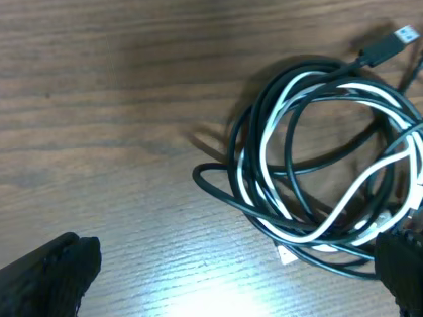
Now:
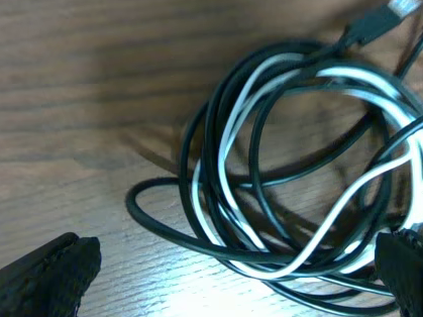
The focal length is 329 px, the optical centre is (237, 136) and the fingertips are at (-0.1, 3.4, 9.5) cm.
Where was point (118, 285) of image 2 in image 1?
[172, 249]
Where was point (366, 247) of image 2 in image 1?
[371, 227]
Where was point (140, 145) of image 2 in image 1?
[194, 138]
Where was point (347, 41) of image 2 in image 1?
[361, 63]
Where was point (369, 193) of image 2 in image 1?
[375, 184]
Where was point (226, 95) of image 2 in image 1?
[267, 99]
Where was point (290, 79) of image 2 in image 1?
[316, 90]
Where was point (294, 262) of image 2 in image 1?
[315, 233]
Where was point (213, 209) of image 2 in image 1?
[254, 192]
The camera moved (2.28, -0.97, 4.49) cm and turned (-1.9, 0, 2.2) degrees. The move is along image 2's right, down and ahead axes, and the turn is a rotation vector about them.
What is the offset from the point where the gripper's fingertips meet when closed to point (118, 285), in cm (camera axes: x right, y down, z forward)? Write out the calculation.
Same point in image 1: (172, 249)
Lens distortion: small
Corrected for the turn = (172, 249) rotated by (1.9, 0, -2.2) degrees = (177, 239)
Shift in x = 177 - 118 = 59 px
Pixels from centre = 177 - 237 = -60 px
Depth = (focal length × move right - pixels from centre × move ahead) / shift = (329 × 2.28 - (-60) × 4.49) / 59 = (750.12 - (-269.4)) / 59 = 1019.52 / 59 = 17.3 cm
Right of the camera = (x - centre x) × depth / focal length = (118 - 237) × 17.3 / 329 = -6.3 cm
Down from the camera = (y - centre y) × depth / focal length = (285 - 136) × 17.3 / 329 = 7.8 cm
From the fingertips = (right, down, depth) - fingertips = (-6.3, 7.8, 17.3) - (-0.1, 3.4, 9.5) = (-6.2, 4.4, 7.8) cm
Between the fingers? no
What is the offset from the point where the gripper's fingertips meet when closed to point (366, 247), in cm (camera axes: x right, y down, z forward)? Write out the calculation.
Same point in image 1: (371, 227)
Lens distortion: small
Corrected for the turn = (371, 227) rotated by (1.9, 0, -2.2) degrees = (373, 210)
Shift in y = 210 - 247 = -37 px
Pixels from centre = 210 - 136 = 74 px
Depth = (focal length × move down - pixels from centre × move ahead) / shift = (329 × (-0.97) - 74 × 4.49) / (-37) = (-319.13 - 332.26) / (-37) = -651.39 / (-37) = 17.6 cm
Right of the camera = (x - centre x) × depth / focal length = (366 - 237) × 17.6 / 329 = 6.9 cm
Down from the camera = (y - centre y) × depth / focal length = (247 - 136) × 17.6 / 329 = 5.9 cm
From the fingertips = (right, down, depth) - fingertips = (6.9, 5.9, 17.6) - (-0.1, 3.4, 9.5) = (7.0, 2.5, 8.1) cm
Between the fingers? no
